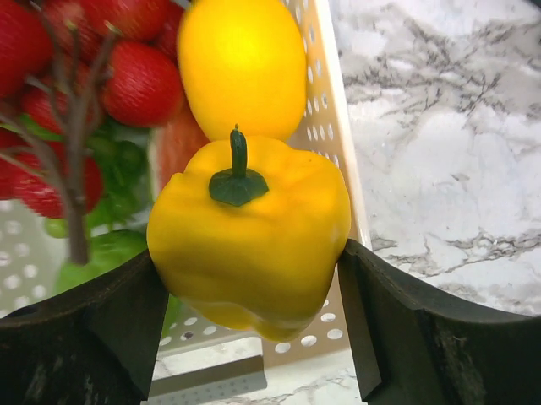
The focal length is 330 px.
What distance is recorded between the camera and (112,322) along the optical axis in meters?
0.084

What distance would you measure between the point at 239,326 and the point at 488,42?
0.245m

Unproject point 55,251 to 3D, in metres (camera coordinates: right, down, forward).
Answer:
(-0.154, 0.033, 0.232)

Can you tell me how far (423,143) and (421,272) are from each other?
0.322 feet

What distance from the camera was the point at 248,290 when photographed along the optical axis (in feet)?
0.349

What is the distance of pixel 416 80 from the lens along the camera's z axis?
0.225 metres

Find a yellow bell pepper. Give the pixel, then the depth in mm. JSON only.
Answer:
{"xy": [249, 236], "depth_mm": 101}

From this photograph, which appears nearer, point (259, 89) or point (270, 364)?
point (259, 89)

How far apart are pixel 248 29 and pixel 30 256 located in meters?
0.197

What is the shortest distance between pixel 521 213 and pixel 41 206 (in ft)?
1.023

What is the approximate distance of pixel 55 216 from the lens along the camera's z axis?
0.154m

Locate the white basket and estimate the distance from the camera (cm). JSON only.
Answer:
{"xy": [325, 110], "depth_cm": 16.3}

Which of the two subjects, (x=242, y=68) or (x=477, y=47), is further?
(x=477, y=47)

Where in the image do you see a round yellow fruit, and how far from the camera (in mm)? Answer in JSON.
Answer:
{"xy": [241, 63], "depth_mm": 146}

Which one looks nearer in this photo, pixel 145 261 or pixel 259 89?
pixel 145 261

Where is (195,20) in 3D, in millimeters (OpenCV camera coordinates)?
(-35, -82, 147)

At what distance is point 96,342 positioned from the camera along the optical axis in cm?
7.6

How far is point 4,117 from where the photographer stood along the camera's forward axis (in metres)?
0.127

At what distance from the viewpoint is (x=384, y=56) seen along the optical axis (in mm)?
221

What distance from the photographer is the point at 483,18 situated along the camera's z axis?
0.220 meters
